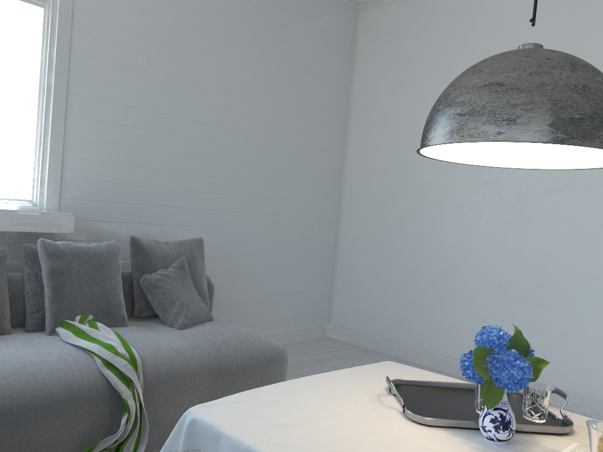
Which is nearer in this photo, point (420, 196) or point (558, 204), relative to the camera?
point (558, 204)

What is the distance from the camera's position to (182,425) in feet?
5.55

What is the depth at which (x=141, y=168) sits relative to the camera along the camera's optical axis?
13.5 feet

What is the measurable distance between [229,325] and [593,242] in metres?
2.87

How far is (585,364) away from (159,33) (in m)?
4.23

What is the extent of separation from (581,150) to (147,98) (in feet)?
10.8

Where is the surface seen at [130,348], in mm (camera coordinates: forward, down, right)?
(2878, 621, -943)

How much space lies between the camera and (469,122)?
1.37 metres

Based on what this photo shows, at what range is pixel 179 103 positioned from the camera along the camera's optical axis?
429cm

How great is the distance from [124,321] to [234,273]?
5.36 feet

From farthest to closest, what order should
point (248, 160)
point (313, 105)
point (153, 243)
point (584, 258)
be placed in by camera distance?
point (313, 105)
point (248, 160)
point (584, 258)
point (153, 243)

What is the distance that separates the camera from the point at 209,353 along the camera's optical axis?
3150 millimetres

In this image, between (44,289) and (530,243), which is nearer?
(44,289)

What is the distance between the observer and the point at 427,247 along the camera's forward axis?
200 inches

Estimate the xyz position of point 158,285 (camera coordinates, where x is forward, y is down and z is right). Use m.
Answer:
(3.57, 0.34, -0.98)

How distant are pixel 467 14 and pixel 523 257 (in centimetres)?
231

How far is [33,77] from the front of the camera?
3555mm

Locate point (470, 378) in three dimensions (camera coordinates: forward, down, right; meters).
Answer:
(1.63, 0.45, 0.53)

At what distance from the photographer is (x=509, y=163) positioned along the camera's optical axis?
184cm

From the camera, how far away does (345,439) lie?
5.03ft

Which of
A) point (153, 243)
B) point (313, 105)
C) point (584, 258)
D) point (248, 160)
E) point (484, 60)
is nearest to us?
point (484, 60)

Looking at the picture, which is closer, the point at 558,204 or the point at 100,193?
the point at 100,193

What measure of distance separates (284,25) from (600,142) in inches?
168
